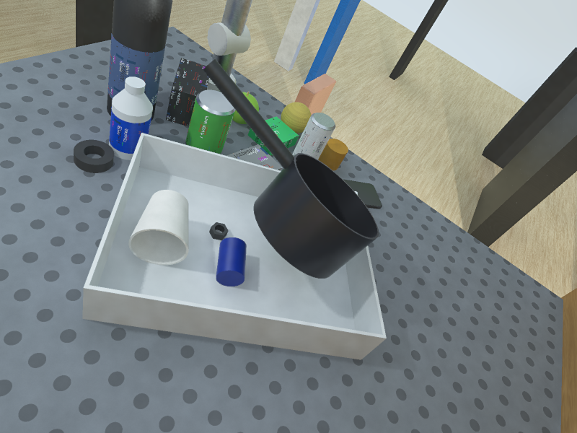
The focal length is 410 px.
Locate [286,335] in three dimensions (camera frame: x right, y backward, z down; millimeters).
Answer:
(-2, -565, 165)

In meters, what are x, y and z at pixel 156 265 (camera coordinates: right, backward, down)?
(-0.195, -0.604, 0.072)

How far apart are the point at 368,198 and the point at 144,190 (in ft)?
1.53

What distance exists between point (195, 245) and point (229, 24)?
48.6 centimetres

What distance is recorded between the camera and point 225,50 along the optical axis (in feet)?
2.84

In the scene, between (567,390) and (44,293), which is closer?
(44,293)

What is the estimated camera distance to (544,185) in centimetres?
195.6

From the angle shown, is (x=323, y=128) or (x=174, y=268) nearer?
(x=174, y=268)

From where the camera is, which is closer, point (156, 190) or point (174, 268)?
point (174, 268)

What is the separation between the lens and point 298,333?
0.56 meters

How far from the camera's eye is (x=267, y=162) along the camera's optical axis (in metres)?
0.81

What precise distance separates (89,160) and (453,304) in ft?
2.31

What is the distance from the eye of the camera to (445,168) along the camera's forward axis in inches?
109.33

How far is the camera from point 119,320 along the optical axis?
0.52 meters

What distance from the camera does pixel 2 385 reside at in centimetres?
44.3

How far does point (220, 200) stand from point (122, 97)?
9.08 inches

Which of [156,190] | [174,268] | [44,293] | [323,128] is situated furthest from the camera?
[323,128]

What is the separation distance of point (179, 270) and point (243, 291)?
101 mm

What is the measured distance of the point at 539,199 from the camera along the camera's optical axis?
200.0 cm

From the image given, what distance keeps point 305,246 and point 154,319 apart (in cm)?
21.6

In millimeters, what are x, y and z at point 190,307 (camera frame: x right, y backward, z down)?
(-122, -505, 113)

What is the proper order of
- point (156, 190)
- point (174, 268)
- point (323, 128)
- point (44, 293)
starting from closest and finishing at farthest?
point (44, 293) → point (174, 268) → point (156, 190) → point (323, 128)

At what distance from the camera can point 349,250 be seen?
561 mm
